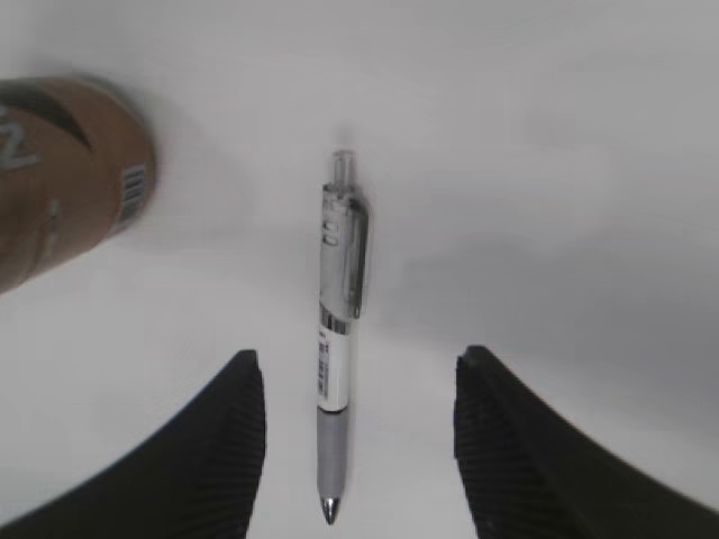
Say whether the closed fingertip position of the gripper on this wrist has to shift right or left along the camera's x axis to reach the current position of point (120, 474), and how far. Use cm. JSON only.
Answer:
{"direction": "left", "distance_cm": 3.1}

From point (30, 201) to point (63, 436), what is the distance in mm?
153

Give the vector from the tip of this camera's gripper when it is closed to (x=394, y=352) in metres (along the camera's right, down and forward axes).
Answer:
(0.013, 0.013, 0.081)

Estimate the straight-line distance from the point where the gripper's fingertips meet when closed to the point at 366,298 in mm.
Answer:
77

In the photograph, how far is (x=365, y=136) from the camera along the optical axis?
0.591 ft

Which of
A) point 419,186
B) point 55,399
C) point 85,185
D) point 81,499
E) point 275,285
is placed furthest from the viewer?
point 55,399

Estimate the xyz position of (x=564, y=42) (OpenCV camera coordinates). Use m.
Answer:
(0.059, -0.060, 0.162)

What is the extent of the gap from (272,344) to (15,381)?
0.12 m

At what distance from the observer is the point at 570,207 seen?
6.87 inches

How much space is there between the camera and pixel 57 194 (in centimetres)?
14.9

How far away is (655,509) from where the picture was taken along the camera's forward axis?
6.4cm

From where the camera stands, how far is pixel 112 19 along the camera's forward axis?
186 mm

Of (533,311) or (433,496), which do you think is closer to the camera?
(533,311)

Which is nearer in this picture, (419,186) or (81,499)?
(81,499)

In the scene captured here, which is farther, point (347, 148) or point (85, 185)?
point (347, 148)

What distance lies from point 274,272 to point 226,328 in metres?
0.03

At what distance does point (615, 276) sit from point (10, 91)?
0.19 m

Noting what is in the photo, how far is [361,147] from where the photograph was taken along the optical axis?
0.18 metres

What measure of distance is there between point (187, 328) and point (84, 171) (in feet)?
0.26

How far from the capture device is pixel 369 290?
19.7cm

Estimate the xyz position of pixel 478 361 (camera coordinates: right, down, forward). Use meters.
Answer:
(0.023, 0.022, 0.109)

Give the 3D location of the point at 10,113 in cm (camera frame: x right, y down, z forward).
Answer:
(-9.1, -3.5, 14.4)

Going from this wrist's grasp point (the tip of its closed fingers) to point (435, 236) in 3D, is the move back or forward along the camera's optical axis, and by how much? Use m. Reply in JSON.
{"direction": "forward", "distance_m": 0.065}

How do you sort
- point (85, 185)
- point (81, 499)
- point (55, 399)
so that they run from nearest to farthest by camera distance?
point (81, 499) → point (85, 185) → point (55, 399)

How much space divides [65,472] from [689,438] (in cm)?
26.1

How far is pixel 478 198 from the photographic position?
0.18 metres

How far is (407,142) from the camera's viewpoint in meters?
0.18
